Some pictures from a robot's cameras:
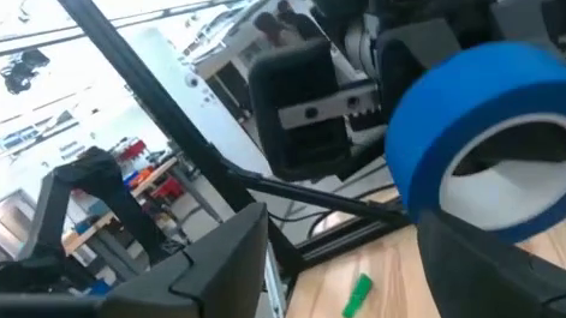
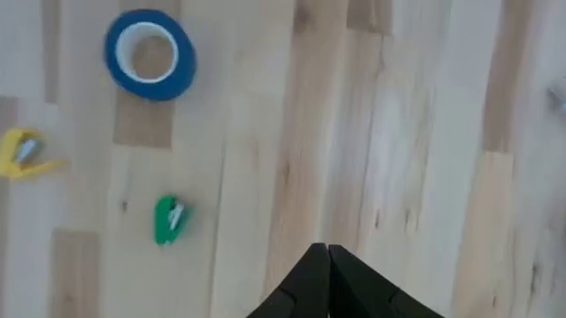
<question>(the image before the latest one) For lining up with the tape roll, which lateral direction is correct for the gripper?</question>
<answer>right</answer>
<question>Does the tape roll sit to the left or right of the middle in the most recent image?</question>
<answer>left</answer>
